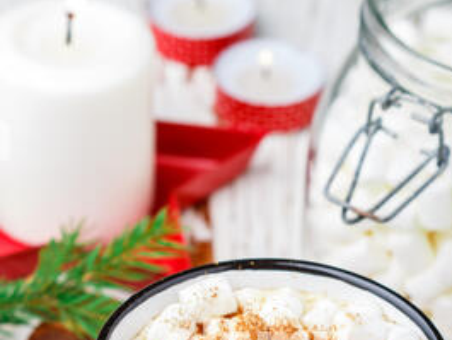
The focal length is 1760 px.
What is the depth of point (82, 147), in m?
0.56
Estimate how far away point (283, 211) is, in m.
0.61
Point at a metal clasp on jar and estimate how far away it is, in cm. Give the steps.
Location: (410, 178)
Endpoints: (348, 224), (428, 103)
Apparent size = √((428 − 348)² + (224 − 103)²) = 145 px
Physical size ≈ 4.3 cm
Distance from the camera = focal length × physical size ÷ apparent size = 1760 × 4.3 ÷ 145 = 52.2 cm
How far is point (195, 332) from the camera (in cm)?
44.7
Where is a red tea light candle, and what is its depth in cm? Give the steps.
Location: (266, 86)
Endpoints: (217, 81), (321, 91)
Apparent size = √((321 − 217)² + (91 − 81)²) = 104 px
Physical size ≈ 3.9 cm
Distance from the camera = focal length × physical size ÷ apparent size = 1760 × 3.9 ÷ 104 = 66.0 cm
